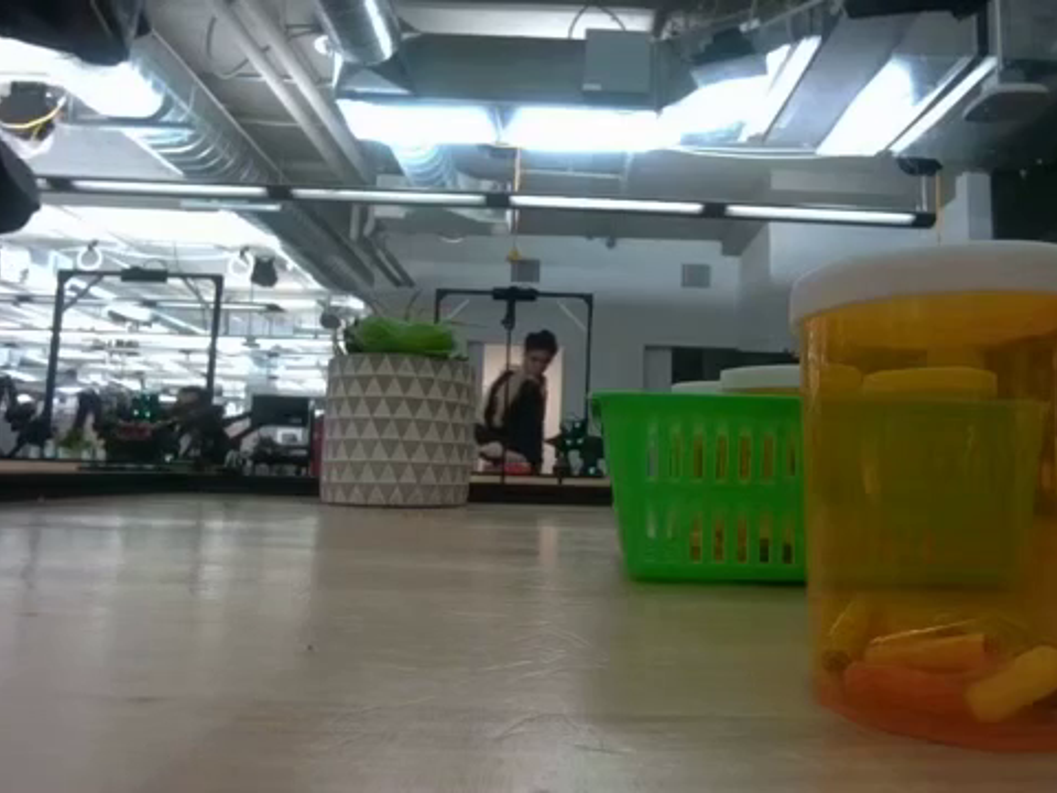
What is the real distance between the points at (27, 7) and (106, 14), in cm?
2.1
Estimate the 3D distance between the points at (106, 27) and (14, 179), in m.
0.071
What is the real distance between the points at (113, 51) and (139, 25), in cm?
2.3
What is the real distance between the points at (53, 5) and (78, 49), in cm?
1.8
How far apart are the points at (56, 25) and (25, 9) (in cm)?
0.7
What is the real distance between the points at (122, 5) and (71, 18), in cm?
1.3
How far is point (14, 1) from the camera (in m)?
0.181
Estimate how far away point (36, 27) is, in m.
0.191
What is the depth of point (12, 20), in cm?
18.9
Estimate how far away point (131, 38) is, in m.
0.212
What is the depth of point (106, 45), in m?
0.197
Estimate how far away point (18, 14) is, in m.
0.186
